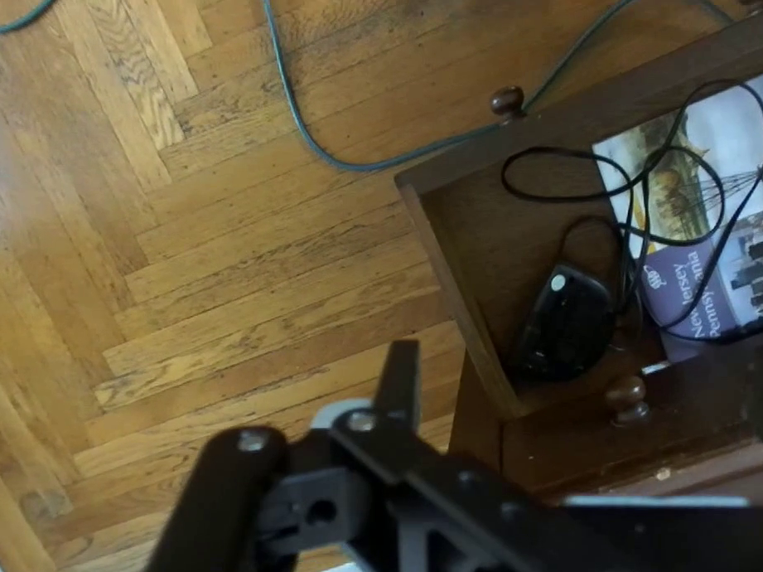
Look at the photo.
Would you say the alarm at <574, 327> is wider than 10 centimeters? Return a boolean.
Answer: False
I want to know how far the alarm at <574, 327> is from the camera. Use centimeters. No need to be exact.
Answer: About 48 centimeters.
